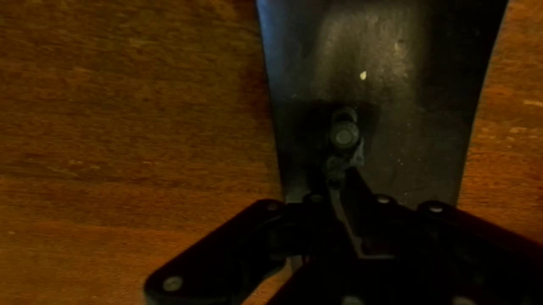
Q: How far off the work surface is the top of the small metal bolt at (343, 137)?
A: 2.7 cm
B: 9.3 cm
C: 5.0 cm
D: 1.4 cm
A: A
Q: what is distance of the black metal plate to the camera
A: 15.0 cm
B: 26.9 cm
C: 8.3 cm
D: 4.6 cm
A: A
